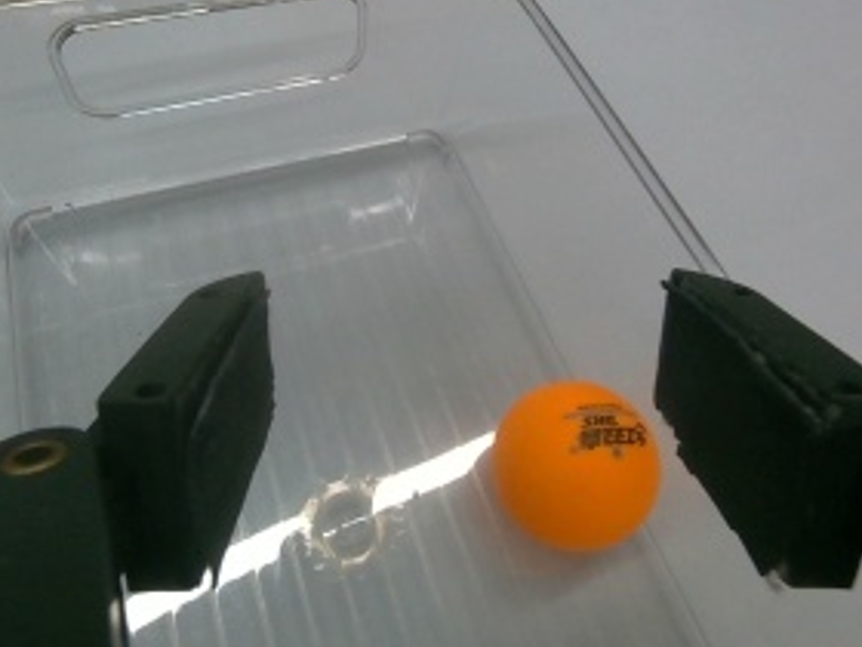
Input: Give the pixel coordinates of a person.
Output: Not in view.
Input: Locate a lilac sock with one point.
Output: Lilac sock not found.
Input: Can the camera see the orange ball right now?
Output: Yes.
